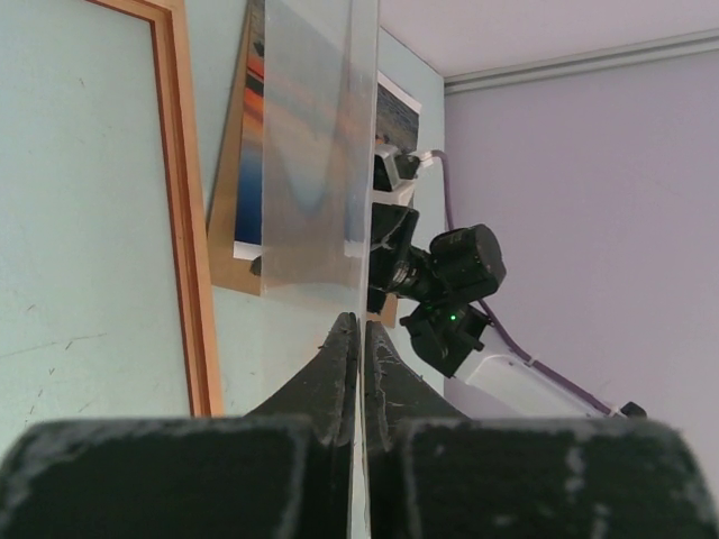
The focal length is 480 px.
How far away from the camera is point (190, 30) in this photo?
421 mm

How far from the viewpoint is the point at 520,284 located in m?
0.945

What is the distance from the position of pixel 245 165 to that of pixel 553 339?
70.0cm

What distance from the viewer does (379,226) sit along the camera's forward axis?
43.1 cm

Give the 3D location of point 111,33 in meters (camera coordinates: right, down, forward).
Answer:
(-0.184, -0.176, 0.361)

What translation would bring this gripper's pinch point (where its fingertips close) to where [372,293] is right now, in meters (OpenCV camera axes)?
(0.010, 0.003, 0.277)

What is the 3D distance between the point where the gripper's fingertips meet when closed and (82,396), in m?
0.294

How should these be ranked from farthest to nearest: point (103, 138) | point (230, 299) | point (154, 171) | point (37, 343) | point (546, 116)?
point (546, 116)
point (230, 299)
point (154, 171)
point (103, 138)
point (37, 343)

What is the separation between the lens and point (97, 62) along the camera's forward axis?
1.157 ft

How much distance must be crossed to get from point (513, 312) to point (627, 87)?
45.4cm

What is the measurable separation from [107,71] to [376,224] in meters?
0.241

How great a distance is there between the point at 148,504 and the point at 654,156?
96.8cm

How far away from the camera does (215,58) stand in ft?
1.463

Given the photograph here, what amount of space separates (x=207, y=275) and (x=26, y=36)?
207mm

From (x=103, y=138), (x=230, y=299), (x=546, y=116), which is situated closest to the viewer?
(x=103, y=138)

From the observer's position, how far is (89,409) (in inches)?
14.05

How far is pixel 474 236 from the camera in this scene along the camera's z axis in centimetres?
46.8

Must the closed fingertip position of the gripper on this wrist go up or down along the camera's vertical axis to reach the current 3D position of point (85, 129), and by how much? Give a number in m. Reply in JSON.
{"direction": "up", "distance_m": 0.118}

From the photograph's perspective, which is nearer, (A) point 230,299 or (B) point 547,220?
(A) point 230,299

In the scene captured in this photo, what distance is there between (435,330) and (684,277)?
22.33 inches

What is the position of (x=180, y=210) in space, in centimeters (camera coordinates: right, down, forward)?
(-15.1, -5.0, 40.9)

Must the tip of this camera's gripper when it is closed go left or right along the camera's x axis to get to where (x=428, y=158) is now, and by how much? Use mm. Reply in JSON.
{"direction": "right", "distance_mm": 67}

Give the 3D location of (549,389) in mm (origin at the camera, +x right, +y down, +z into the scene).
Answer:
(202, 127, 505)

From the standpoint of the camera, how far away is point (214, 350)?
433mm

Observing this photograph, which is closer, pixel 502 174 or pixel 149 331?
pixel 149 331

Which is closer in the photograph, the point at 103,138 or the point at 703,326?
the point at 103,138

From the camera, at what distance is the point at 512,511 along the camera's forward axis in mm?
30
